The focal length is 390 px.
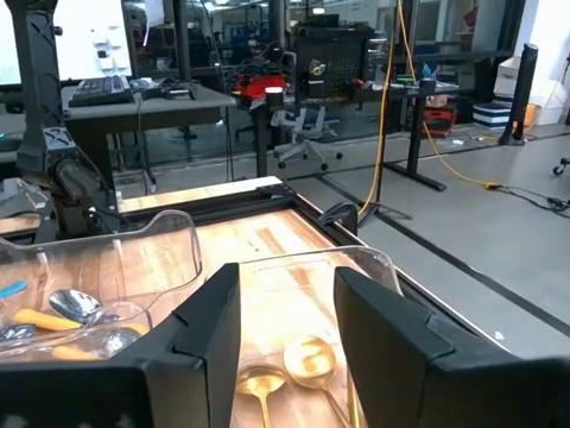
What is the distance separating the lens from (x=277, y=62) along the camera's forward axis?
8.911ft

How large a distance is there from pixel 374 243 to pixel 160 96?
1.68 meters

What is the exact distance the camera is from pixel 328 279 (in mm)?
513

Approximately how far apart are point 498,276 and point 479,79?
373.2 cm

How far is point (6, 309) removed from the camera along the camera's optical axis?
447 mm

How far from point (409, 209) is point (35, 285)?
2625 millimetres

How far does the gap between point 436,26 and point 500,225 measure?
2.83 m

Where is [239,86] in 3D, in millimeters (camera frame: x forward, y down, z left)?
(2681, -897, 325)

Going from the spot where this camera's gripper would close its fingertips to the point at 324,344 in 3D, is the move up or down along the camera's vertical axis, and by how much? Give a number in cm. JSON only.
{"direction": "down", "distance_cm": 10.6}

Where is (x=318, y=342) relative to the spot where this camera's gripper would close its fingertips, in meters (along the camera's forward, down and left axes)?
(0.261, 0.105, -0.028)

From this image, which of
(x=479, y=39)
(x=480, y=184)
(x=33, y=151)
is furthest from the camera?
(x=479, y=39)

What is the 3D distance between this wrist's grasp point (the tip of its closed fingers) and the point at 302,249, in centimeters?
48.3

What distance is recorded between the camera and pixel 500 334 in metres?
1.66

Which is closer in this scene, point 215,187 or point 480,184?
point 215,187

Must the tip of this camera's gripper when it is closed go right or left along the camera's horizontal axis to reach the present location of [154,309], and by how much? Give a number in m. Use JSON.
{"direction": "left", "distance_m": 0.161}

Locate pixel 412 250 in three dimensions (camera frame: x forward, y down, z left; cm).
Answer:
(231.4, 21.4, -74.9)

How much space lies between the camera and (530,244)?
2.37 meters

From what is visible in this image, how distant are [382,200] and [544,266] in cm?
112.9

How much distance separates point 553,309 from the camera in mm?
1815

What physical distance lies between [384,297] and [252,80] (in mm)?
2727

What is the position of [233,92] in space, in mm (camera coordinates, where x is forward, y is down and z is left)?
(2735, -873, 374)

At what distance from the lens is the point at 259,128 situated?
8.885 feet

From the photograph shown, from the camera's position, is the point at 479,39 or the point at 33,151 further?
the point at 479,39

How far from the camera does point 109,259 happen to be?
0.56 m

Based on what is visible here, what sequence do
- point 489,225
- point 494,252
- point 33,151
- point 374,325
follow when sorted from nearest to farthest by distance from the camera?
point 374,325, point 33,151, point 494,252, point 489,225

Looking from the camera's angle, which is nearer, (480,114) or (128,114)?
(128,114)

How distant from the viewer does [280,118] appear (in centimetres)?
348.0
